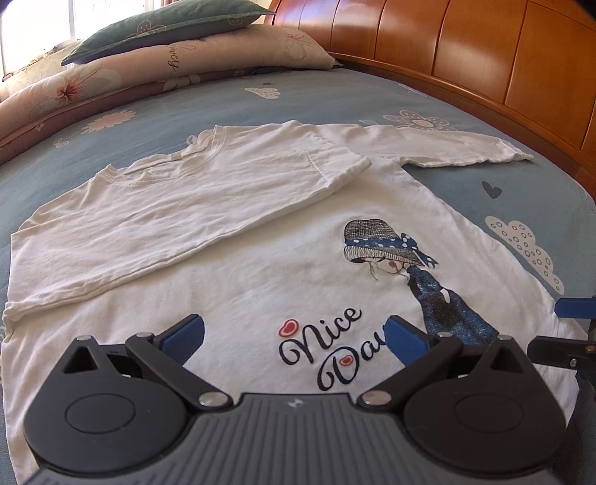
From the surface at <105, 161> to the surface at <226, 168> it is 22.9 cm.
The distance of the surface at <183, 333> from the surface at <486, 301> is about 22.2 cm.
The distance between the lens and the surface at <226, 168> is 31.2 cm.
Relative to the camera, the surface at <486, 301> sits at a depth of 18.8 cm.
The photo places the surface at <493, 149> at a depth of 42.4 cm.
